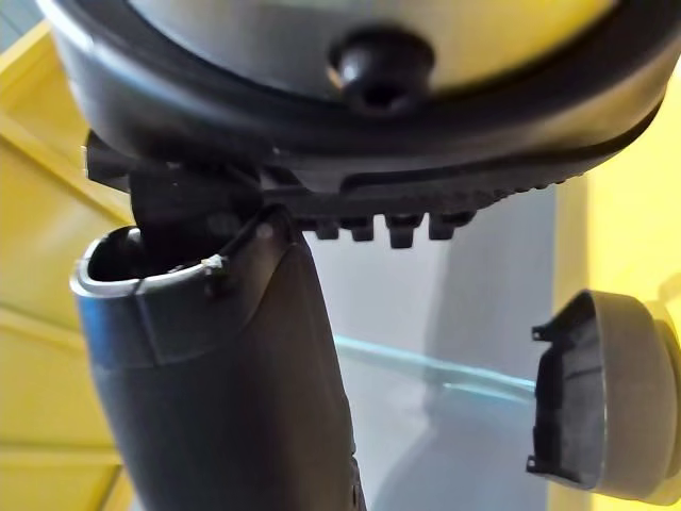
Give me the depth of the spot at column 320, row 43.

0.050 m.

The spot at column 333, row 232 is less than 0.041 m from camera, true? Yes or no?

No.

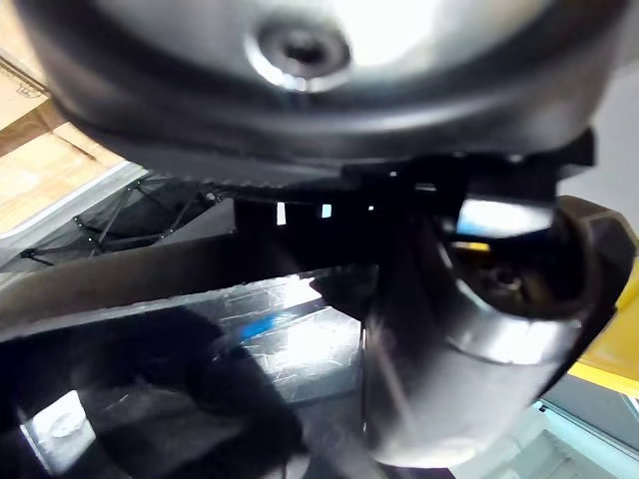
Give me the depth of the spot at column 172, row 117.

0.051 m.

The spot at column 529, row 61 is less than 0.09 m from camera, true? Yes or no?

Yes.

